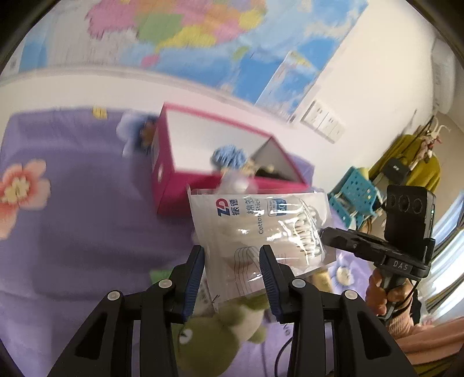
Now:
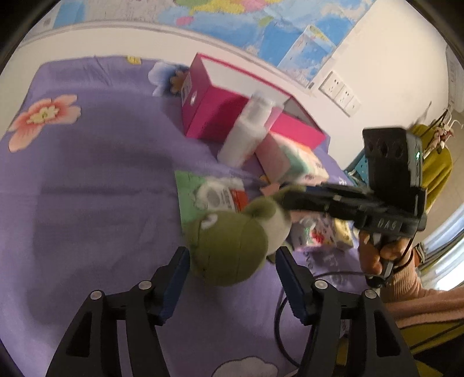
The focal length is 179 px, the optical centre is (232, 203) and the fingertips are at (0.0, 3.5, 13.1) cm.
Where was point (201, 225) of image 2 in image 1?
[179, 340]
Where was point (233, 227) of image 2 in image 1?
[207, 340]
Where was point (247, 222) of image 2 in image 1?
[220, 331]
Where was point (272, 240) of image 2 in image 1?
[244, 339]
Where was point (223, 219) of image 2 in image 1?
[198, 333]
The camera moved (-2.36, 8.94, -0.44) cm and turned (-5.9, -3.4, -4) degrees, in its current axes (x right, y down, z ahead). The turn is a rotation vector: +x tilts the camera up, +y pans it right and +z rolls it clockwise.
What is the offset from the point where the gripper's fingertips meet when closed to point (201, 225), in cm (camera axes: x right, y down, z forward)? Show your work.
Same point in image 1: (179, 340)
Lens distortion: too large to triangulate
Estimated depth ≈ 13.8 cm
Right of the camera = (x - centre x) × depth / focal length = (201 - 232) × 13.8 / 179 = -2.4 cm
Down from the camera = (y - centre y) × depth / focal length = (225 - 203) × 13.8 / 179 = 1.7 cm
From the fingertips = (right, down, depth) - fingertips = (-2.4, 1.7, 13.8) - (0.0, 3.5, 13.1) = (-2.4, -1.8, 0.7) cm
Would closing now pinch that exact spot? maybe
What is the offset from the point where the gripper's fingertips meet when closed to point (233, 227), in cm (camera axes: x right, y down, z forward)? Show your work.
Same point in image 1: (207, 340)
Lens distortion: too large to triangulate
Estimated depth ≈ 13.6 cm
Right of the camera = (x - centre x) × depth / focal length = (233 - 232) × 13.6 / 179 = 0.1 cm
Down from the camera = (y - centre y) × depth / focal length = (227 - 203) × 13.6 / 179 = 1.8 cm
From the fingertips = (right, down, depth) - fingertips = (0.1, 1.8, 13.6) - (0.0, 3.5, 13.1) = (0.1, -1.7, 0.5) cm
Would closing now pinch that exact spot? maybe
